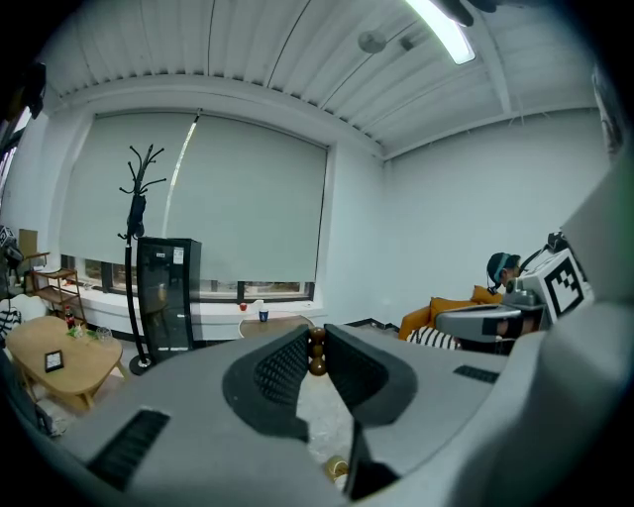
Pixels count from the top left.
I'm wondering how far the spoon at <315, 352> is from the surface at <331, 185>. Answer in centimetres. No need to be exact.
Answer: Close to 196cm.
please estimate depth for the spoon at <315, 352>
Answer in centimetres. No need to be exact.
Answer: Somewhere near 10cm.
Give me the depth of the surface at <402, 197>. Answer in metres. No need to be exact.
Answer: 2.02m from the camera.
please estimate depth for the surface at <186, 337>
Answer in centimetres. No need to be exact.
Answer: The depth is 78cm.
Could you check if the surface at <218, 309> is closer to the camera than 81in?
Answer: yes
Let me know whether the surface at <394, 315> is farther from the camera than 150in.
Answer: no
